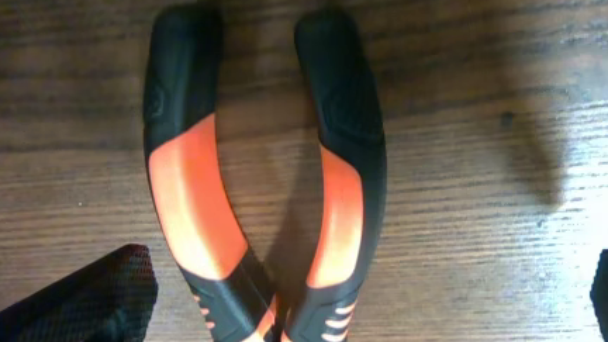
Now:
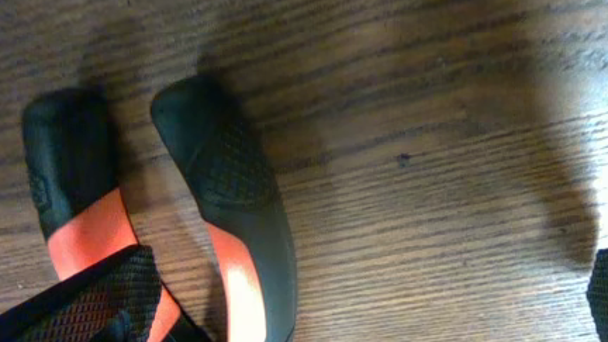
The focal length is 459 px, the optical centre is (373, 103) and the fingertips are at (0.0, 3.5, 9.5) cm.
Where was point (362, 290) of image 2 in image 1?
[435, 240]
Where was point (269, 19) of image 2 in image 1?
out of view
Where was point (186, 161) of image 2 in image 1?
[322, 88]
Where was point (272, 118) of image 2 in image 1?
[391, 63]
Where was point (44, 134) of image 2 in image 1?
[177, 46]
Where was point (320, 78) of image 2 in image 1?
[446, 29]
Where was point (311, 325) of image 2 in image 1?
[377, 271]
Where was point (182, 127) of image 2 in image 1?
[322, 55]
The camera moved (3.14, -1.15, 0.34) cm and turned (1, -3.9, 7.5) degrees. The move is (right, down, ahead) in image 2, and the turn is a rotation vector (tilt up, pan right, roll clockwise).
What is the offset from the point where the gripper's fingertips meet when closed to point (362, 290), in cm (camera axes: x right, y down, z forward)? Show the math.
Same point in image 1: (435, 240)
Lens distortion: small
Without the rotation = (435, 240) rotated by (-1, 3.9, -7.5) degrees = (486, 239)
Disparity in x = 486 − 362 = 124 px
Pixels from centre = 486 − 373 = 113 px
Depth = (focal length × move right − pixels from centre × move ahead) ÷ disparity = (459 × 3.14 − 113 × 0.34) ÷ 124 = (1441.26 − 38.42) ÷ 124 = 1402.84 ÷ 124 = 11.3 cm
Right of the camera = (x − centre x) × depth ÷ focal length = (362 − 373) × 11.3 ÷ 459 = -0.3 cm
Down from the camera = (y − centre y) × depth ÷ focal length = (290 − 103) × 11.3 ÷ 459 = 4.6 cm
Offset = (right, down, depth) − fingertips = (-0.3, 4.6, 11.3) − (0.0, 3.5, 9.5) = (-0.3, 1.1, 1.8) cm
Would the fingertips close on that exact spot? maybe
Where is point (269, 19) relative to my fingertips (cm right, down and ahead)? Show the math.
Same point in image 1: out of view, so can't triangulate
Estimated depth ≈ 9.2 cm
Right of the camera = (x − centre x) × depth ÷ focal length = (269 − 373) × 9.2 ÷ 459 = -2.1 cm
Down from the camera = (y − centre y) × depth ÷ focal length = (19 − 103) × 9.2 ÷ 459 = -1.7 cm
Offset = (right, down, depth) − fingertips = (-2.1, -1.7, 9.2) − (0.0, 3.5, 9.5) = (-2.1, -5.2, -0.3) cm
Would the fingertips close on that exact spot? no
